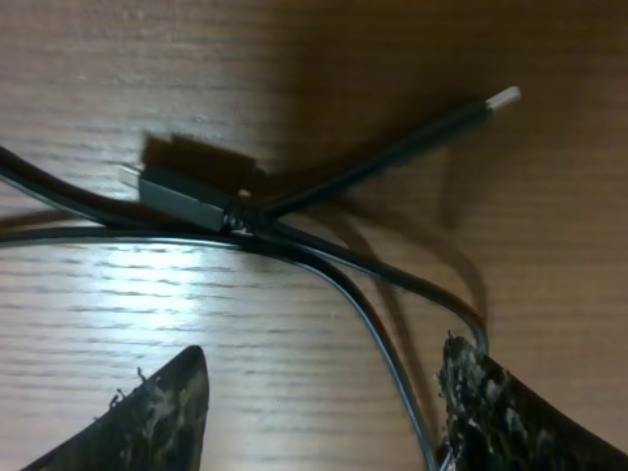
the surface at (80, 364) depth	5.2 in
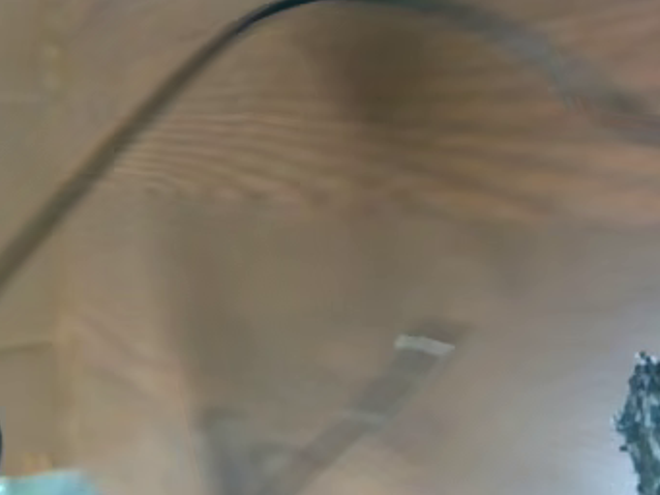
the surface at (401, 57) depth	13.8 in
